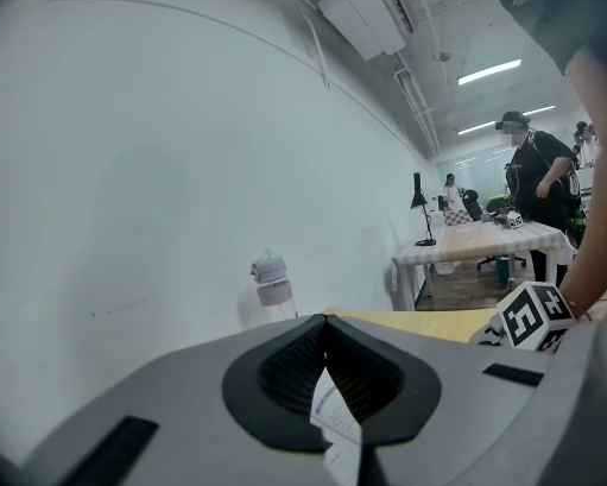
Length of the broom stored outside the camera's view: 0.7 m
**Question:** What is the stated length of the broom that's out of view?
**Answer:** 0.7 m

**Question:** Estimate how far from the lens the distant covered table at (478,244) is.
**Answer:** Around 77.1 centimetres.

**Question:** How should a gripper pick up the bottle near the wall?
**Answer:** Grip it gently around the body and keep it upright so that nothing spills.

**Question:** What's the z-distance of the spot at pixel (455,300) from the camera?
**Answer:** It's 152.6 centimetres away.

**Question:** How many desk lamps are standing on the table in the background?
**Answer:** One lamp

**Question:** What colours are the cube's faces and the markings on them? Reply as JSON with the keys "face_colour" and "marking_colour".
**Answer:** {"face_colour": "white", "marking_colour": "black"}

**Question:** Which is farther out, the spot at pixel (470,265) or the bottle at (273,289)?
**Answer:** I think the spot at pixel (470,265).

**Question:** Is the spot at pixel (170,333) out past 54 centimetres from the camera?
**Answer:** No

